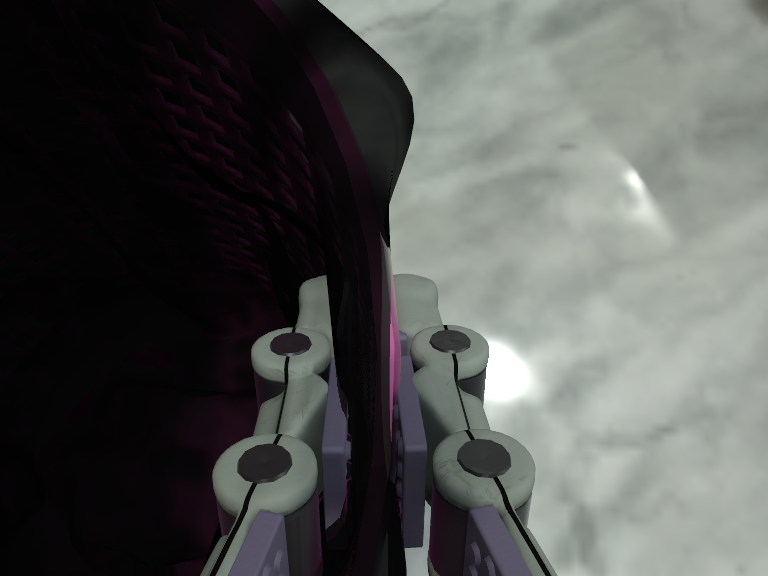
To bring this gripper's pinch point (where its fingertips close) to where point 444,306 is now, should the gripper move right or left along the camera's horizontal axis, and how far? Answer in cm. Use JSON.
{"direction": "right", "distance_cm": 4.4}

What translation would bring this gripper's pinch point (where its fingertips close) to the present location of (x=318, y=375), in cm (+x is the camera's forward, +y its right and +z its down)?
(-2.1, -0.9, 0.2)

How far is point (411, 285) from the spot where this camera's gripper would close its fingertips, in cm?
1.8

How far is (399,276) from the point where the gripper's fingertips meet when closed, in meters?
0.020

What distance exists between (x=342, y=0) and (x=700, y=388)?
40.7cm

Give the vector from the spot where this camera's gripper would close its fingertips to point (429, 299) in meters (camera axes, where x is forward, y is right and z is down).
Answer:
(0.000, 0.013, -0.012)

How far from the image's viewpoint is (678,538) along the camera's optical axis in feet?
1.227

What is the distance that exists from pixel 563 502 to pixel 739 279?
0.628 ft

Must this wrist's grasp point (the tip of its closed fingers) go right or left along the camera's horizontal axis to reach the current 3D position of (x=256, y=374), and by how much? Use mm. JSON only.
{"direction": "left", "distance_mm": 21}

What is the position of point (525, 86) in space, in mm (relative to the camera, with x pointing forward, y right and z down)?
(494, 109, -155)

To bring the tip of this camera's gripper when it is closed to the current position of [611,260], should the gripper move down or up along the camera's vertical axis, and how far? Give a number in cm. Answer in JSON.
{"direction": "up", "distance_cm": 3.3}

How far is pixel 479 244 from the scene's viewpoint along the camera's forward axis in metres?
0.449

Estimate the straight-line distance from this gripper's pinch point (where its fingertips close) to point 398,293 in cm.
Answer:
1.5

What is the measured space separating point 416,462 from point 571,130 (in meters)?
0.428

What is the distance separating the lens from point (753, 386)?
1.319 ft

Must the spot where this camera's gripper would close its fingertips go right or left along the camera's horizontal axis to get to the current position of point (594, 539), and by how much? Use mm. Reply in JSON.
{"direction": "right", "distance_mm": 127}

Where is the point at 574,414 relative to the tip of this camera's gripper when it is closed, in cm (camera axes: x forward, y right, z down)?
(26.4, 12.3, 6.5)

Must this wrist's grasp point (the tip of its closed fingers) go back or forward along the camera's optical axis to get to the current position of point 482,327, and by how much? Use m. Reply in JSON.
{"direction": "forward", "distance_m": 0.288}

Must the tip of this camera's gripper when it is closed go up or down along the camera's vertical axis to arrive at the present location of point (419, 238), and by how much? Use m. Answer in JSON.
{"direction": "up", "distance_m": 0.050}

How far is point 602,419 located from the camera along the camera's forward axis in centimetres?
40.1
